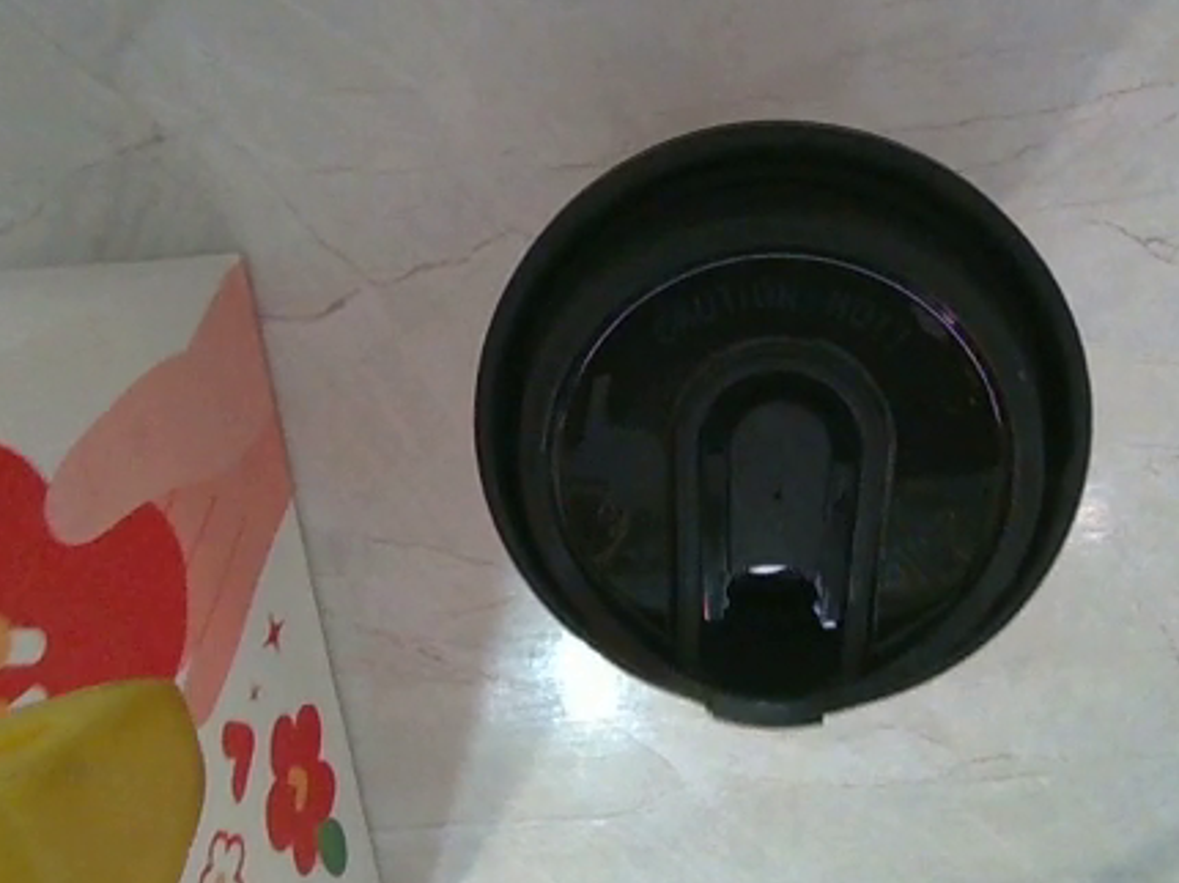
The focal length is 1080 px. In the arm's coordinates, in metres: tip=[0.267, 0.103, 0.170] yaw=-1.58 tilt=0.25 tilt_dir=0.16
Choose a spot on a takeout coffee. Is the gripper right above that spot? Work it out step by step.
Takeout coffee: pixel (782, 423)
Where the gripper would land: (743, 512)
Error right in the picture: about 0.005 m
Error up in the picture: about 0.012 m
Picture right, in the arm's axes = (cos(yaw), sin(yaw)) = (cos(-1.58), sin(-1.58)) = (-0.009, -1.000)
Picture up, in the arm's axes = (-sin(yaw), cos(yaw)) = (1.000, -0.009)
Move = error right * picture right + error up * picture up = 0.005 * (-0.009, -1.000) + 0.012 * (1.000, -0.009) = (0.012, -0.005) m
Target = tip + move = (0.267, 0.103) + (0.012, -0.005) = (0.279, 0.098) m
Length of the move = sqrt(0.012^2 + (-0.005)^2) = 0.013 m
Lined up (within 0.02 m)? 0.013 < 0.02, so yes
